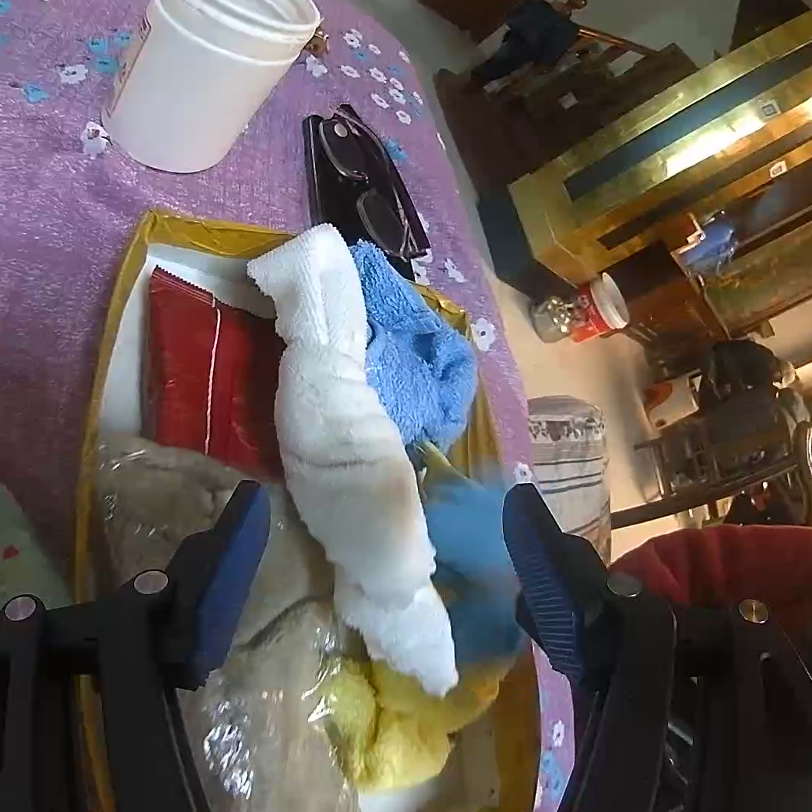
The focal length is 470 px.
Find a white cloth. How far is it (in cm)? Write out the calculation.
Position in the image: (350, 474)
Opposite edges: (287, 486), (405, 453)
Size in pixels = √((405 − 287)² + (486 − 453)²) = 123 px
Actual size ≈ 4.2 cm
Distance = focal length × actual size ÷ size in pixels = 470 × 4.2 ÷ 123 = 16.0 cm
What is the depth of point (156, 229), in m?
0.185
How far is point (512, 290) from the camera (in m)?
2.201
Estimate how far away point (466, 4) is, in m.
3.561
